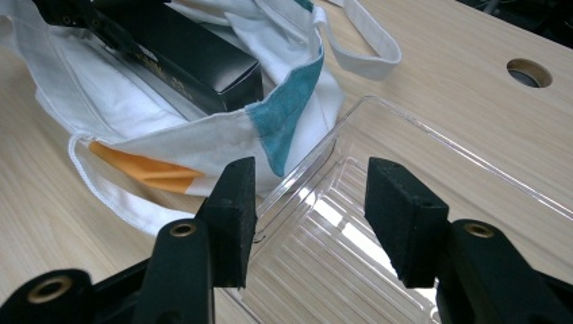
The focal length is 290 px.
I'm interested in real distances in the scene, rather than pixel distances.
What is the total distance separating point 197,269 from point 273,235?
176mm

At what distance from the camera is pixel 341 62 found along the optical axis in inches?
9.66

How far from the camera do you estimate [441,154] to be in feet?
0.908

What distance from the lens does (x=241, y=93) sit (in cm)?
24.8

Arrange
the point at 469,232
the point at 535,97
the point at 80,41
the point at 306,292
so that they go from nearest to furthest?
the point at 469,232 < the point at 306,292 < the point at 80,41 < the point at 535,97

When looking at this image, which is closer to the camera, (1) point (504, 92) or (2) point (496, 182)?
(2) point (496, 182)

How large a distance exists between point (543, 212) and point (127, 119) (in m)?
0.368

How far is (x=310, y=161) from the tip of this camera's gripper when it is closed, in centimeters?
6.9

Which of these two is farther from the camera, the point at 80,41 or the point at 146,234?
the point at 80,41

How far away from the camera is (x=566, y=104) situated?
31.8 centimetres

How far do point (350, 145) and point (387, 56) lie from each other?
12.0 centimetres

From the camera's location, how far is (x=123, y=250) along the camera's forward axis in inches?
8.60

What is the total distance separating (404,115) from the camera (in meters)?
0.299

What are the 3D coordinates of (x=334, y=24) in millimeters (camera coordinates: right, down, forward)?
(62, -176, 376)

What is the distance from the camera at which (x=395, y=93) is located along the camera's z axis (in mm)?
316

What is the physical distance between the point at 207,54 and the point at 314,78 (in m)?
0.100

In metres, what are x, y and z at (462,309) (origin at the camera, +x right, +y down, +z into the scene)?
(0.039, 0.032, 0.064)

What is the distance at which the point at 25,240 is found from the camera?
0.220 metres

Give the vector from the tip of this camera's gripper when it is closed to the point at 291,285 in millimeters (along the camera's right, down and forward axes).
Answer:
(-5, 82, 98)

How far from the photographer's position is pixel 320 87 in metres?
0.260

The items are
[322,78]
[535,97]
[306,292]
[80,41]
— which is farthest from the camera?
[535,97]

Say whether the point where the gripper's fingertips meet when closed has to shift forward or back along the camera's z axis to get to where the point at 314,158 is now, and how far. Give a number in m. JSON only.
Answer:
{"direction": "forward", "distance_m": 0.072}

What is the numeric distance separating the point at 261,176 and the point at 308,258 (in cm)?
7.6

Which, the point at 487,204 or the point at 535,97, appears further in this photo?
the point at 535,97

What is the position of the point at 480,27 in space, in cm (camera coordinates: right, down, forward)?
(25.7, -17.8, 38.5)

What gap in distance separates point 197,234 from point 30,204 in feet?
0.821

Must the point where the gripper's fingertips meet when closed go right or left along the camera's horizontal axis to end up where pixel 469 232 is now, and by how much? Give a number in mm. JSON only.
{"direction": "right", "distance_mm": 33}
